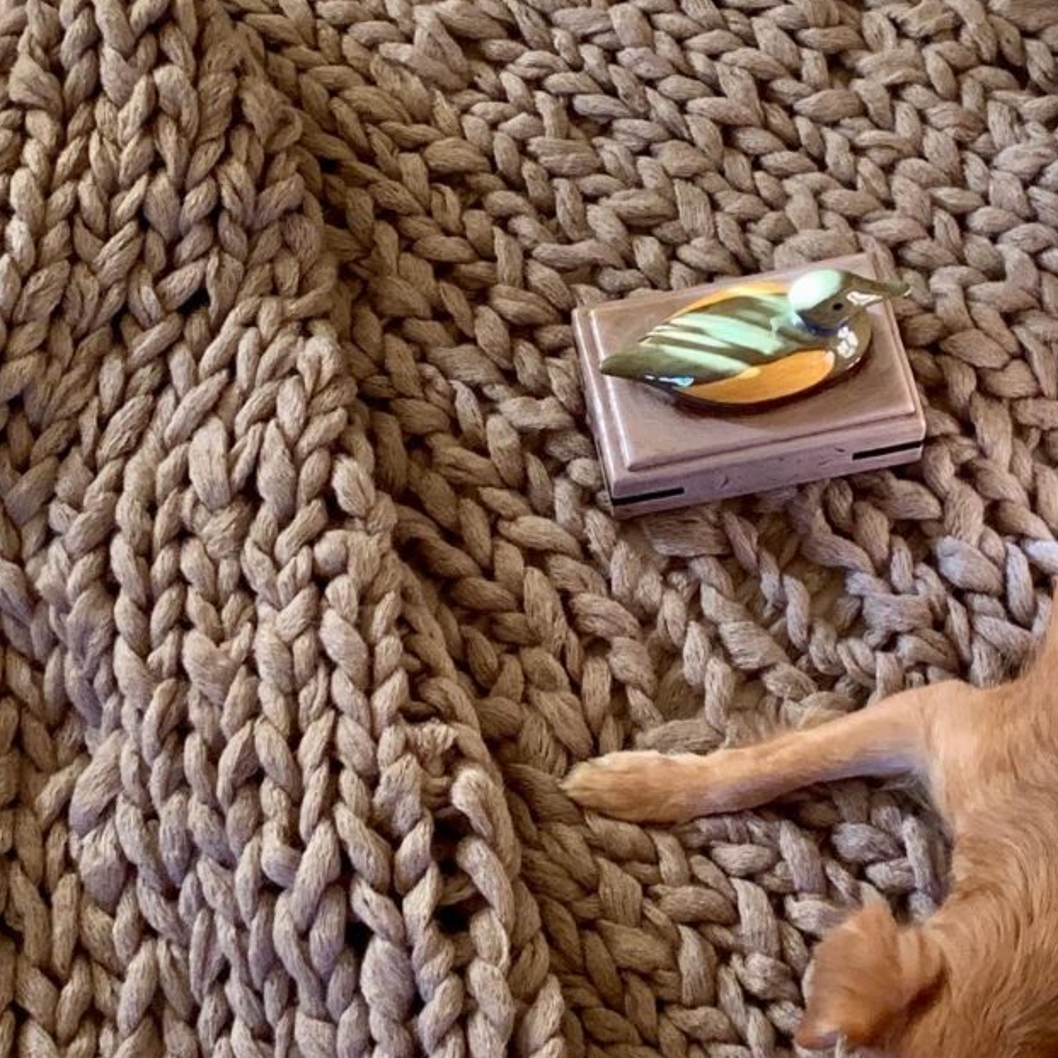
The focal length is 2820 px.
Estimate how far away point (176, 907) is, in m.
1.084
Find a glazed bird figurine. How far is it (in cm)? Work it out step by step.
Position in the image: (757, 339)
Opposite edges: (603, 372), (907, 292)
Size in pixels = √((907 - 603)² + (372 - 292)²) = 314 px
Physical size ≈ 12.5 cm
Depth = focal length · physical size / size in pixels = 2820 · 12.5 / 314 = 112.3 cm
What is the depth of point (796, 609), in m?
1.137
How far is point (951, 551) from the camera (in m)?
1.140
